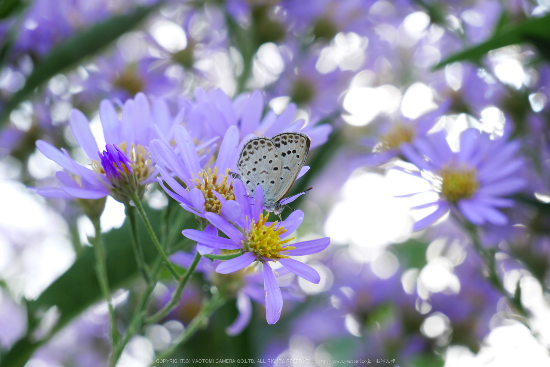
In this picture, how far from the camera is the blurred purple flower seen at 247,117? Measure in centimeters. 13cm
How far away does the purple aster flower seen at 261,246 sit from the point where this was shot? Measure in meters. 0.12m
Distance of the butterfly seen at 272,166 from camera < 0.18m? yes
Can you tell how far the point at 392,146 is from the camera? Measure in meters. 0.17m
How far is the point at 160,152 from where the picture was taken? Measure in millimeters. 108mm
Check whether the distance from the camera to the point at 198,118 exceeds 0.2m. no
